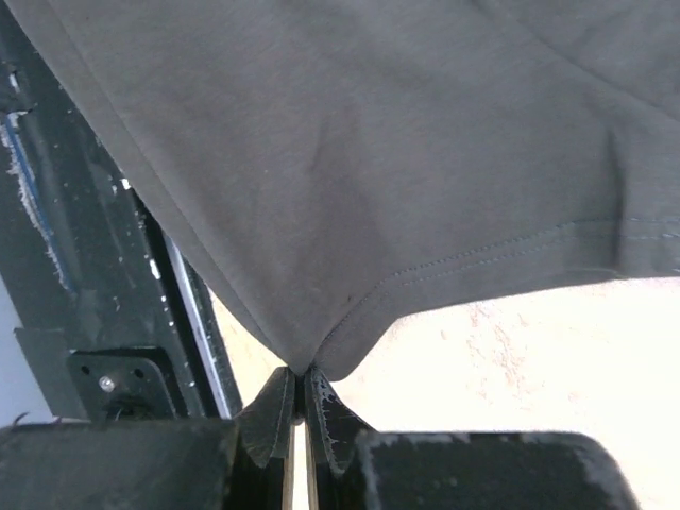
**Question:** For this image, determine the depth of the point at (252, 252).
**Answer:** About 6.4 in from the camera.

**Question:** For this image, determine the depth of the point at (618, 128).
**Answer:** About 5.6 in from the camera.

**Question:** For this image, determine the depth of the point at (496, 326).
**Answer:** About 7.1 in from the camera.

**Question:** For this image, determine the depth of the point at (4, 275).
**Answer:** About 9.9 in from the camera.

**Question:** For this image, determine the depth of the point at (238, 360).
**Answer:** About 9.0 in from the camera.

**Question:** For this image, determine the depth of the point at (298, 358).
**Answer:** About 6.3 in from the camera.

